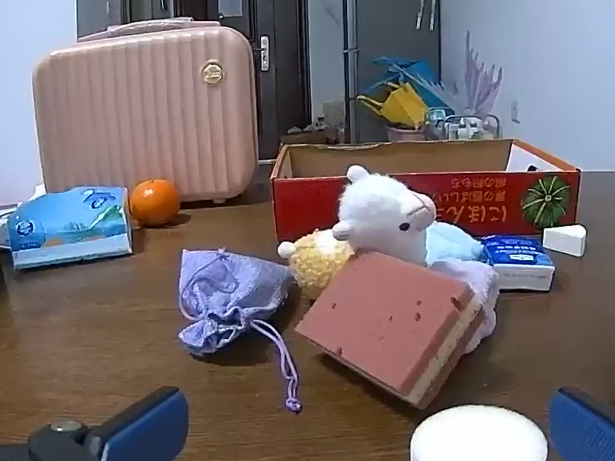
<question>To slide the pink suitcase near 135,102 to the horizontal centre of the photo, which way should it move, left or right?
(A) right
(B) left</question>
<answer>A</answer>
<question>To slide the white round sponge to the horizontal centre of the photo, which way should it move, right or left?
(A) left
(B) right</question>
<answer>A</answer>
<question>To tow the white alpaca plush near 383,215 over to the white round sponge, which way should the robot drag it, left or right?
(A) right
(B) left</question>
<answer>A</answer>
<question>Should I tell a person facing the camera to turn to their right from the tissue pack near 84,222 to find the pink sponge block near 396,321?
(A) yes
(B) no</question>
<answer>B</answer>
<question>Would moving the white alpaca plush a bit to the right, as the camera sees it, bring it sideways closer to the purple drawstring pouch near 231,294?
(A) no
(B) yes</question>
<answer>A</answer>
<question>If someone at the camera is told to take the rightmost of the two, which do they pick, the tissue pack or the pink sponge block near 396,321?
(A) the pink sponge block
(B) the tissue pack</question>
<answer>A</answer>
